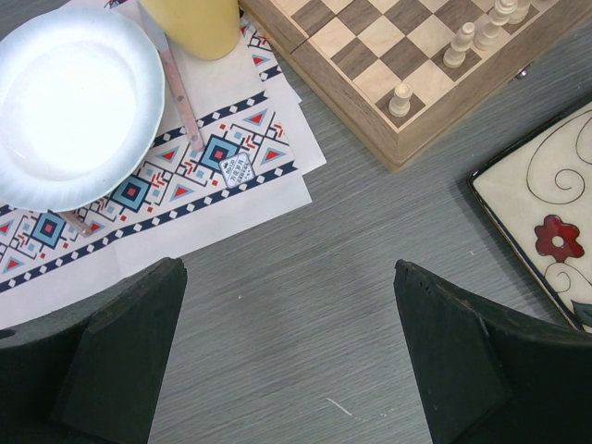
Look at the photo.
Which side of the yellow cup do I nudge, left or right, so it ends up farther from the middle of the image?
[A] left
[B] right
[B] right
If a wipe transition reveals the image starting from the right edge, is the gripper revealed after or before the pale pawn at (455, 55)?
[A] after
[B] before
[A] after
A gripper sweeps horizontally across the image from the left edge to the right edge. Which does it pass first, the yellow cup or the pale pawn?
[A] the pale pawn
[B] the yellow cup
[B] the yellow cup
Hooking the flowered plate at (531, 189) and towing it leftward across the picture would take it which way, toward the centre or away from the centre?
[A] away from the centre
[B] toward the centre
[B] toward the centre
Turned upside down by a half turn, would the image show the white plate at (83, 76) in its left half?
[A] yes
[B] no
[B] no
